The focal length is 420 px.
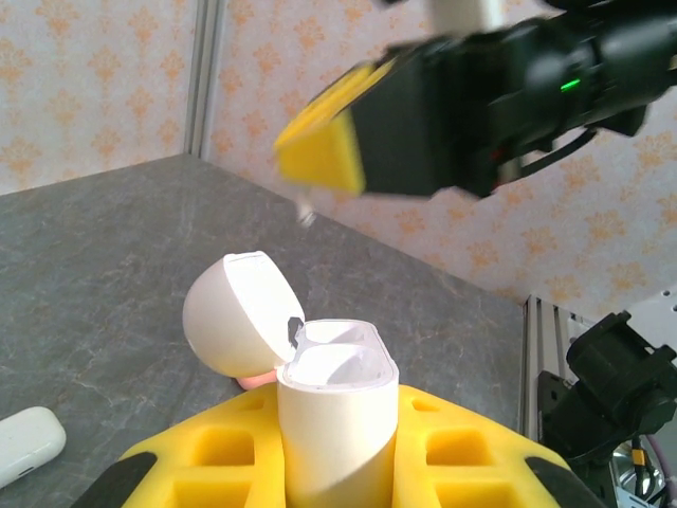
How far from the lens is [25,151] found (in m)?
0.583

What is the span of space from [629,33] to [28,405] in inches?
17.87

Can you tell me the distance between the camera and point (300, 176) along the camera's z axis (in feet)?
0.602

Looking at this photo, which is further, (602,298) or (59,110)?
(602,298)

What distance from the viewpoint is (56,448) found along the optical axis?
0.291 meters

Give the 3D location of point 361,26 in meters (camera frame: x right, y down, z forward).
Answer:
(0.046, -0.373, 0.676)

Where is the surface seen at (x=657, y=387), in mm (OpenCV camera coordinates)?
(281, 115, 358)

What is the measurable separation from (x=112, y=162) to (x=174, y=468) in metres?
0.783

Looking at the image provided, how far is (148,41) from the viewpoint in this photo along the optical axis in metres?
0.688

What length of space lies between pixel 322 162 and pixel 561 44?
0.117 meters

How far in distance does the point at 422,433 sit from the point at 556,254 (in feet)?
2.326

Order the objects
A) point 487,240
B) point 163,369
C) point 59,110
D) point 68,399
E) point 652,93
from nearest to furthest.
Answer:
point 652,93 < point 68,399 < point 163,369 < point 59,110 < point 487,240

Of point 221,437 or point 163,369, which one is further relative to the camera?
point 163,369

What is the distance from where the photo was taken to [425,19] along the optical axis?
635mm

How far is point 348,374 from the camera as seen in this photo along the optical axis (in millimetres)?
77

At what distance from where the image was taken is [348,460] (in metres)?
0.064

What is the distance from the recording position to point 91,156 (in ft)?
2.239
